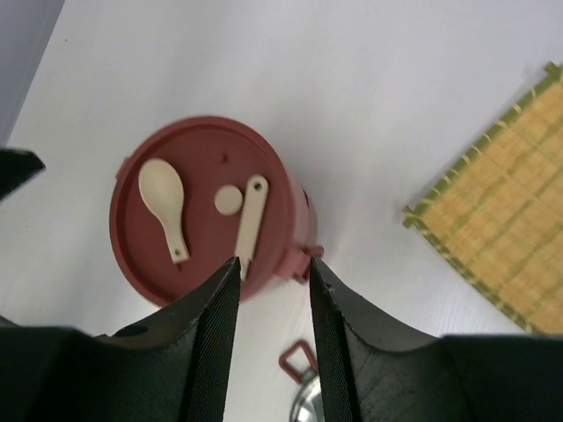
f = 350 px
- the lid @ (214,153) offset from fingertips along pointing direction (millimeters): 121
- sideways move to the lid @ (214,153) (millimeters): left: 46
